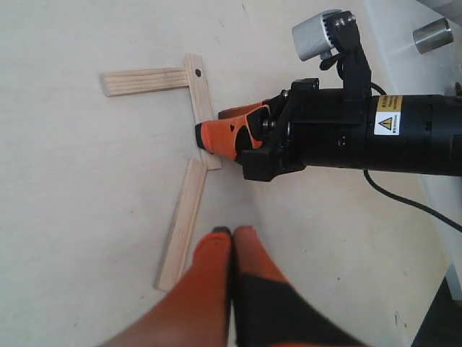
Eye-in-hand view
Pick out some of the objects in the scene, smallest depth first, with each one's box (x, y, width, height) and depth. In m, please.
wooden block: [154, 159, 53, 132]; 0.261 m
wooden block: [100, 68, 88, 29]; 0.275 m
wooden block: [184, 54, 38, 116]; 0.335 m
metal cylinder: [413, 18, 41, 36]; 0.923 m

